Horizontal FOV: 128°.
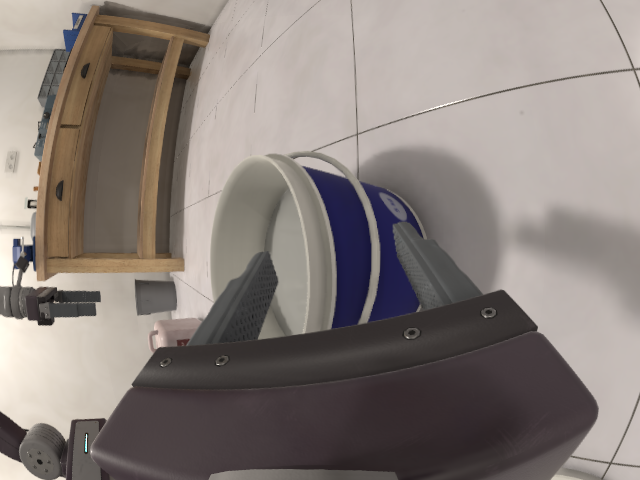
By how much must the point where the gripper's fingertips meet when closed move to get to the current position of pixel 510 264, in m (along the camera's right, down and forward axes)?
(0.189, 0.016, 0.067)

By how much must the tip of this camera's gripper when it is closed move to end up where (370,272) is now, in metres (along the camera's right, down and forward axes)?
(0.036, 0.020, 0.067)

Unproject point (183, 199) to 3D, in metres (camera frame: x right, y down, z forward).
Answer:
(-0.765, -0.227, 1.474)

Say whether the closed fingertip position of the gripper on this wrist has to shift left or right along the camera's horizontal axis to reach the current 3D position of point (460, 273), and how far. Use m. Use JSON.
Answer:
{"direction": "right", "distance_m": 0.046}

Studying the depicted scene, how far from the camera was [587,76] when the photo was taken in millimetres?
164

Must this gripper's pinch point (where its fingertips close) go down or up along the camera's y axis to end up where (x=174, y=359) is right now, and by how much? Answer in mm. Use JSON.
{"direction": "down", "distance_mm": 27}

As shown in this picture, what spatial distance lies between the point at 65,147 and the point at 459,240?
165.7 cm

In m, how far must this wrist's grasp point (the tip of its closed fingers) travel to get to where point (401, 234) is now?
0.05

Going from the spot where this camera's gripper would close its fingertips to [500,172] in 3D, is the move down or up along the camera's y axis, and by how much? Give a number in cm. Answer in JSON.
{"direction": "up", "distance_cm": 8.2}

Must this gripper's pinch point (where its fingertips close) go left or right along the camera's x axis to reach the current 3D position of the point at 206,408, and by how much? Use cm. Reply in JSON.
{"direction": "left", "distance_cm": 3.4}

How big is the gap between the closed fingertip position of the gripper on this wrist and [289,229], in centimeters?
21.1

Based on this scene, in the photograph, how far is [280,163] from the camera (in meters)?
0.26

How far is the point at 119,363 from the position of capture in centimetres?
159.4

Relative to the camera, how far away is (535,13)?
190 millimetres

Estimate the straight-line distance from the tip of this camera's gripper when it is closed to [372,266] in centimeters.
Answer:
6.0

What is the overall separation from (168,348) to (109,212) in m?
2.06

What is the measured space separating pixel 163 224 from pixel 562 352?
2143mm

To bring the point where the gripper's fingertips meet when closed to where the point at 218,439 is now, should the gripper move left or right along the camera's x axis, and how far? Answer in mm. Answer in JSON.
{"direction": "left", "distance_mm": 29}

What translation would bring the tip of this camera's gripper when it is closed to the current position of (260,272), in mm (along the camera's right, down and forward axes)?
(-43, 9, -25)

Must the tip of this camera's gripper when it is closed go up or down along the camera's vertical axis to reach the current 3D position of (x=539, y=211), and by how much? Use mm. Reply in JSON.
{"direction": "up", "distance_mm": 38}
